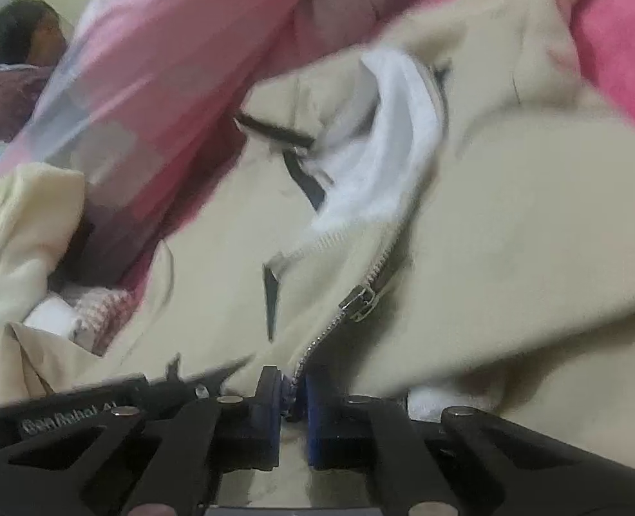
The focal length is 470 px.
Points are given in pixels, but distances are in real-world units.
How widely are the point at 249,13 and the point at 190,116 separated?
14.9 cm

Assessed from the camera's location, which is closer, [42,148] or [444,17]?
[444,17]

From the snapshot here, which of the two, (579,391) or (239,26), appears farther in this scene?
(239,26)

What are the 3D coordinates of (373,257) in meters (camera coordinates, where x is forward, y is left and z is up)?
(0.171, -0.020, 0.000)

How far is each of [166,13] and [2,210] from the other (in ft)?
1.030

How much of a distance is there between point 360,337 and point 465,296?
35 mm

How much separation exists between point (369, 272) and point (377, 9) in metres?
0.534

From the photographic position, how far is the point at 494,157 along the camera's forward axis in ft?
0.488

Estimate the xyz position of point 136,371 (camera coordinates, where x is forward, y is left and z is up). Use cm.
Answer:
(35.0, 14.1, -8.9)

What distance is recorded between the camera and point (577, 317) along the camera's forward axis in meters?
0.103

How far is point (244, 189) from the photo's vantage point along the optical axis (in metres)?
0.472

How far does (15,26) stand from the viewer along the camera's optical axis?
0.900m

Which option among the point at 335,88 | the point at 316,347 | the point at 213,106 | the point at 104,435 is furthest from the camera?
the point at 213,106

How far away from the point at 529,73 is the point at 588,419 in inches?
4.56

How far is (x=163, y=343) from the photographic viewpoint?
0.356 meters

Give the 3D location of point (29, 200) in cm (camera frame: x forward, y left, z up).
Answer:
(51.6, 35.4, 7.2)

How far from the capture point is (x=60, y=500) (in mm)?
53

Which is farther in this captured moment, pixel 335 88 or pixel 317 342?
pixel 335 88

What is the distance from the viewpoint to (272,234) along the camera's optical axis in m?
0.358

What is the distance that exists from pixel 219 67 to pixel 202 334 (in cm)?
37.3

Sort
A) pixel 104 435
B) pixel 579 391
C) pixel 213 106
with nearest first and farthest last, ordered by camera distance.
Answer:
1. pixel 104 435
2. pixel 579 391
3. pixel 213 106

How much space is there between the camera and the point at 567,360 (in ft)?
0.352

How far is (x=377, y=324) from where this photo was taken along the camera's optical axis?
14.8cm
